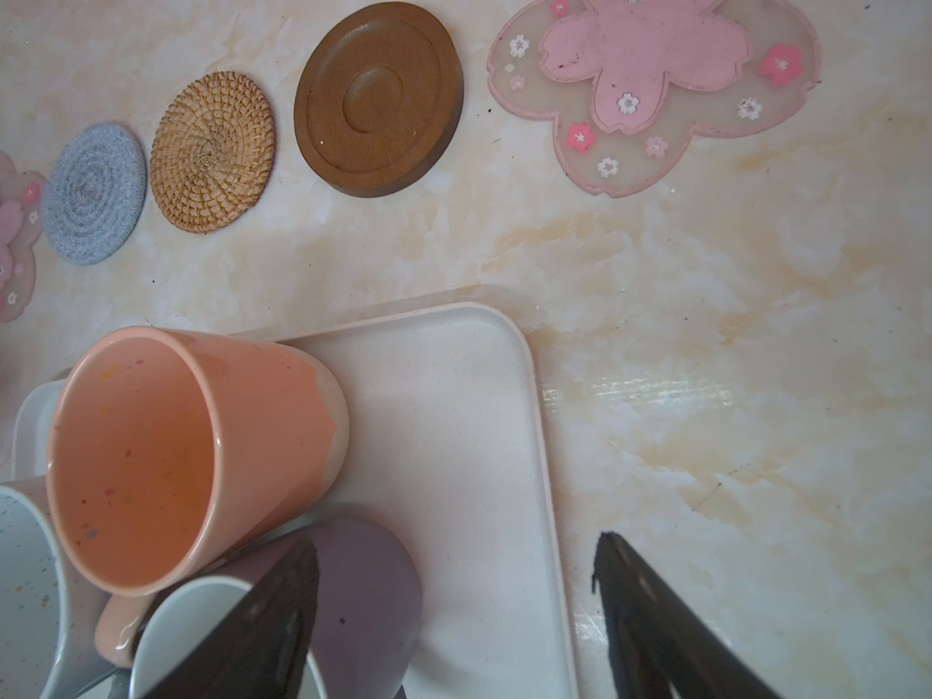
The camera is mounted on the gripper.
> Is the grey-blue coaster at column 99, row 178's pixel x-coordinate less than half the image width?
yes
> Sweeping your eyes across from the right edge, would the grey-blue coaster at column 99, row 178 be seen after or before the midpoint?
after
